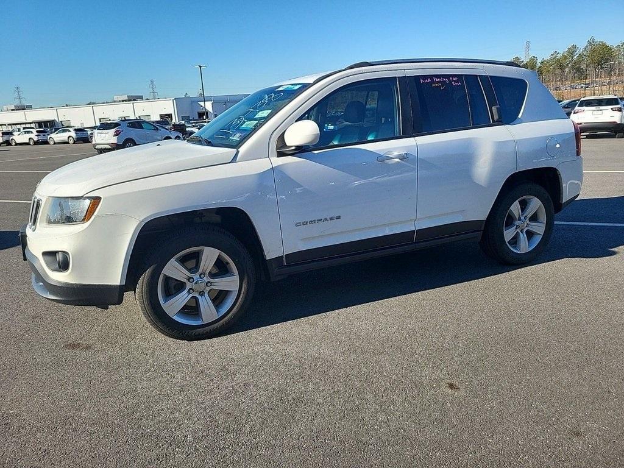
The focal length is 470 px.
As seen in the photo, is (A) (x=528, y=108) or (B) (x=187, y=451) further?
(A) (x=528, y=108)

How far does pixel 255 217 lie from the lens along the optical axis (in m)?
3.47

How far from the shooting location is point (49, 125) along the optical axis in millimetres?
76062

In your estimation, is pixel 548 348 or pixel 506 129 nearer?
pixel 548 348

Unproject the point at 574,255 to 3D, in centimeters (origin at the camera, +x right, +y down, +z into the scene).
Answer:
(279, 22, 502)

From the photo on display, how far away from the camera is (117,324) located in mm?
3758

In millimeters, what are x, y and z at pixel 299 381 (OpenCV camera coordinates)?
(-77, 913, 2918)

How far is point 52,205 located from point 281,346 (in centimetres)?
187

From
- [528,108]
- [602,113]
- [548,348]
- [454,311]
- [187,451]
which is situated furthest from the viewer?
[602,113]

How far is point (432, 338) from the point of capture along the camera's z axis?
337cm

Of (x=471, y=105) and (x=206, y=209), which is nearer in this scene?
(x=206, y=209)

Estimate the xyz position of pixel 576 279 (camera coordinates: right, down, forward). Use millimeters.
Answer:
(2436, 419, 4355)

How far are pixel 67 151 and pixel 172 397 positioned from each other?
3245 cm

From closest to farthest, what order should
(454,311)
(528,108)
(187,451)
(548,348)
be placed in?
1. (187,451)
2. (548,348)
3. (454,311)
4. (528,108)

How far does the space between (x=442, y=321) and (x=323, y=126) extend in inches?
70.6

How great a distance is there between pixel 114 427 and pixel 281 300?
6.12ft

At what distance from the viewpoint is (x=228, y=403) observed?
2740mm

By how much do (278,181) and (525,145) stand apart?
2508mm

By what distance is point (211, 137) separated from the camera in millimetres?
4121

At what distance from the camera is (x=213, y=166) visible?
340cm

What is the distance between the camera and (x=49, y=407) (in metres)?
2.74

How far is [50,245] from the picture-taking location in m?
3.19

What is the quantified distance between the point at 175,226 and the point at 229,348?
3.15ft
